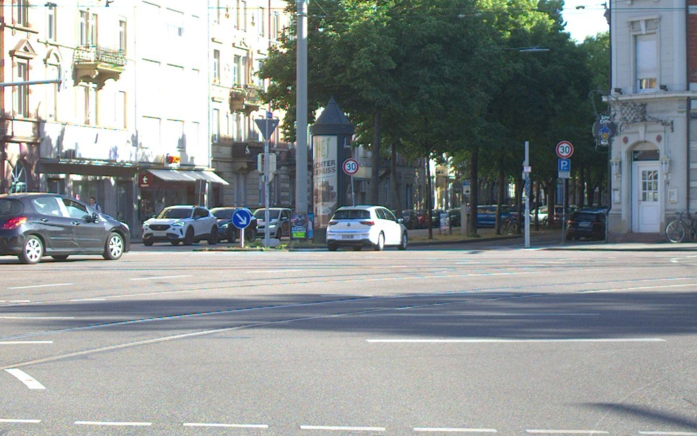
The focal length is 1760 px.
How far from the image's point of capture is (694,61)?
190ft

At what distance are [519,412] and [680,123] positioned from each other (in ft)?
156

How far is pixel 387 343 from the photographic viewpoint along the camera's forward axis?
16853mm

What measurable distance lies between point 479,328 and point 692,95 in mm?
40662

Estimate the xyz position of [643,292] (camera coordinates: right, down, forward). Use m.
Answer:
(4.10, 1.03, 24.56)

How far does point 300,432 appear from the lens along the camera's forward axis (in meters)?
10.8

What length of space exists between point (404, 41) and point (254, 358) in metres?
51.6

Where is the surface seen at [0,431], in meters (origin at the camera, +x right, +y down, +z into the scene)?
(-2.08, 1.27, 10.49)

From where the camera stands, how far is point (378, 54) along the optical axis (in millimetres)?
66142

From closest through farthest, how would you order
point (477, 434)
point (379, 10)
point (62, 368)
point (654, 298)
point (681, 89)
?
point (477, 434) → point (62, 368) → point (654, 298) → point (681, 89) → point (379, 10)

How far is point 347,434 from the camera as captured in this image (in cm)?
1076

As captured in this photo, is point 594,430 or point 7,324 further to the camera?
point 7,324

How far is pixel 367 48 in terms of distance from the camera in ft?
223

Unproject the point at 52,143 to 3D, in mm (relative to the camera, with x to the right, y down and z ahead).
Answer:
(-12866, -3231, 76213)

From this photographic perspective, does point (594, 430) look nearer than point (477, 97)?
Yes

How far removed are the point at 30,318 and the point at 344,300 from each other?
16.5ft

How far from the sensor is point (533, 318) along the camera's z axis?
20.2m

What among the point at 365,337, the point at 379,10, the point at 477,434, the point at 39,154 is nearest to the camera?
the point at 477,434

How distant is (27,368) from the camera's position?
1429 cm

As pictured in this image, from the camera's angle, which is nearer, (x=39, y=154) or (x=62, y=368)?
(x=62, y=368)

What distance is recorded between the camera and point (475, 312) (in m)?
20.8

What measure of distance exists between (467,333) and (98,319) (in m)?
4.29

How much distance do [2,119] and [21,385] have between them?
60433 millimetres
